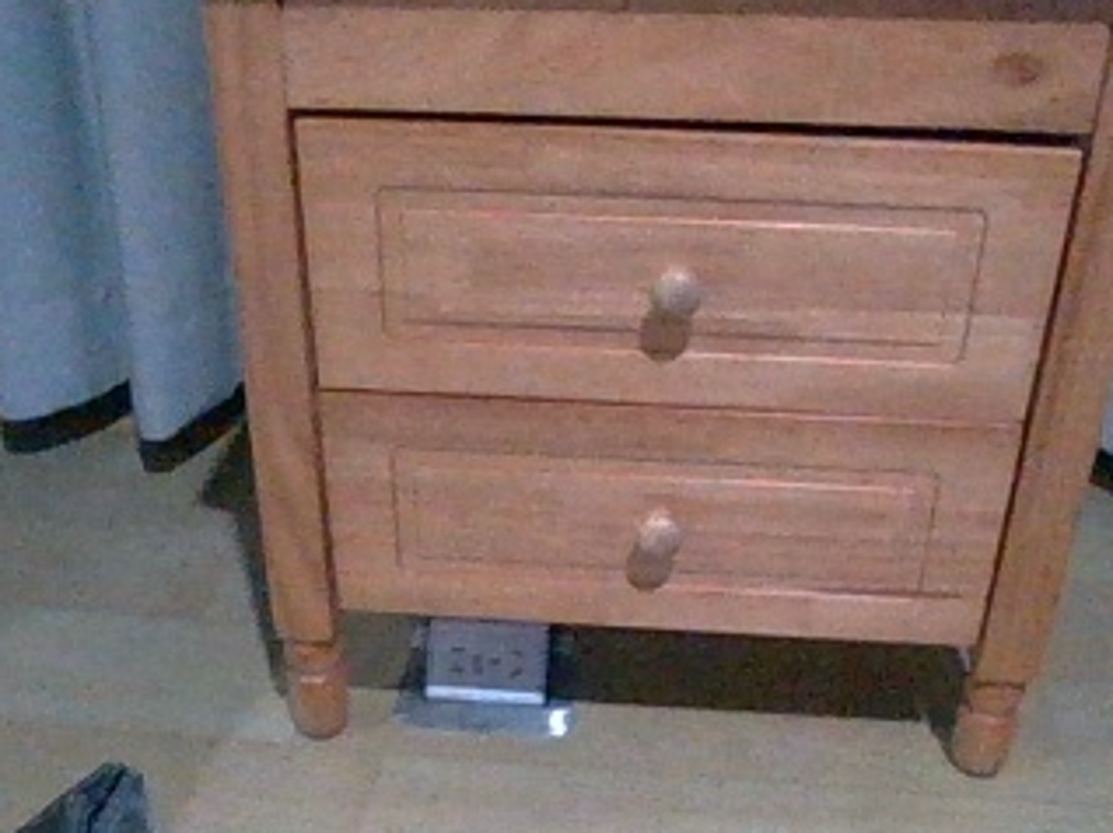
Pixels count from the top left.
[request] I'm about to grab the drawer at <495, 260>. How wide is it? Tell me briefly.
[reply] 0.135 meters
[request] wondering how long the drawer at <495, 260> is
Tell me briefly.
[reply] Roughly 0.358 meters at its longest.
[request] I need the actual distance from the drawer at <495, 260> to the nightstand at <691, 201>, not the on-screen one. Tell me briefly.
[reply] Looks like 0.098 meters.
